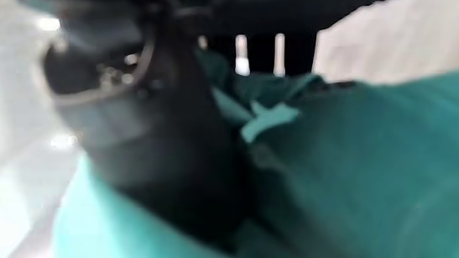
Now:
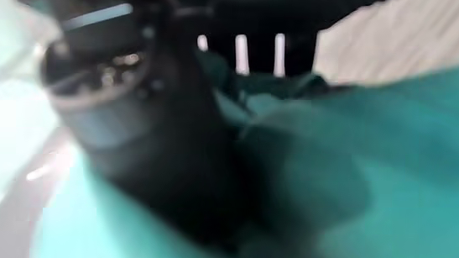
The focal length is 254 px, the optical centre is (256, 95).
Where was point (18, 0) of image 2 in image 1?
on the gripper
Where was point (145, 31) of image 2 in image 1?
moved
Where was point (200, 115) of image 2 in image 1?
on the gripper
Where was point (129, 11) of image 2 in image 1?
moved
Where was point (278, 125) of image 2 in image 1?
on the gripper
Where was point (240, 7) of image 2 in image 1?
on the gripper
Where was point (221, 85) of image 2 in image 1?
on the gripper
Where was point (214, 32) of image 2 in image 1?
on the gripper
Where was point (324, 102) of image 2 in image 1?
on the gripper
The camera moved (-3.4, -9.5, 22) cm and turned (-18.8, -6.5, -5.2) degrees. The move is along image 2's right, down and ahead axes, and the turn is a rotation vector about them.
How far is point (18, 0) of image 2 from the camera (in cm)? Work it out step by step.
Match in image 1: it moves with the camera, so can't triangulate
Depth by eye: about 5.5 cm
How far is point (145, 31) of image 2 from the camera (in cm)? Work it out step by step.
Match in image 1: it moved, so can't triangulate
Depth by eye: about 5.4 cm
